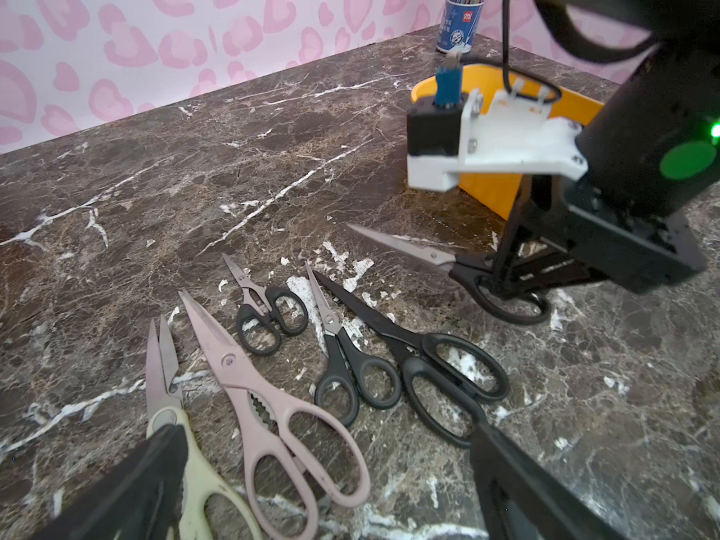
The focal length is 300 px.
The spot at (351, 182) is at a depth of 36 cm.
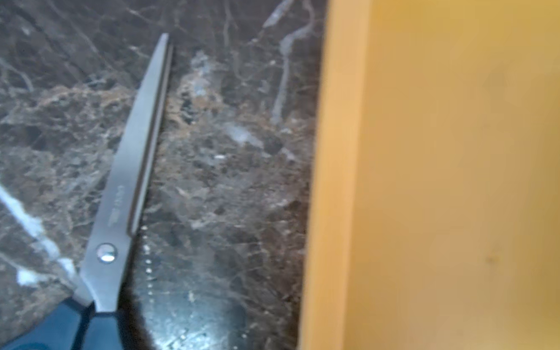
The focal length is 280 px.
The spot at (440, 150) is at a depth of 11 cm.
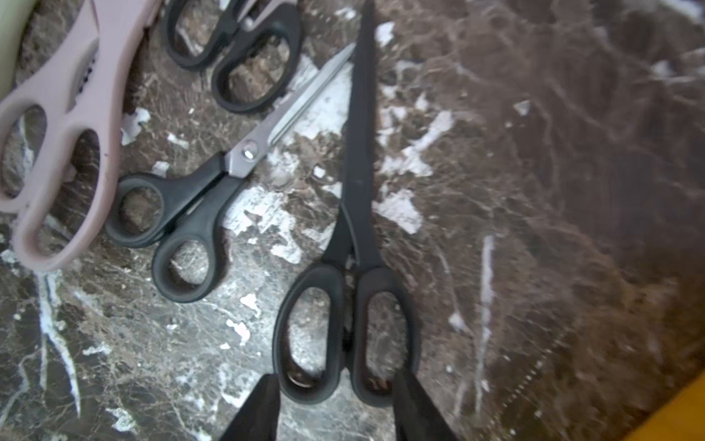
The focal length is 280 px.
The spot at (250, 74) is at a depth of 13 cm.
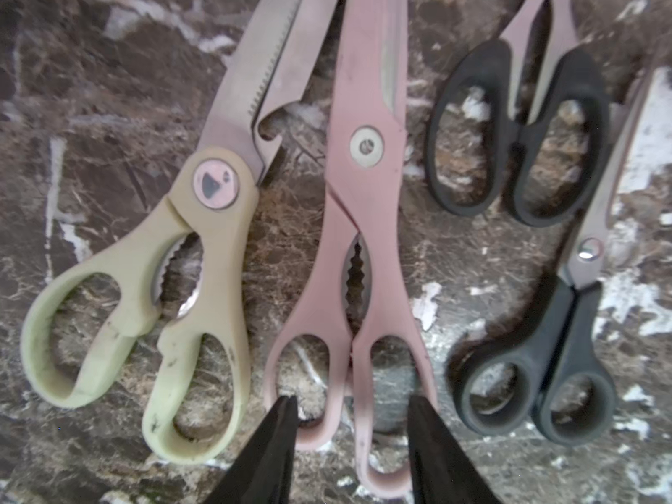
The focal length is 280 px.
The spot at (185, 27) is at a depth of 10 cm.
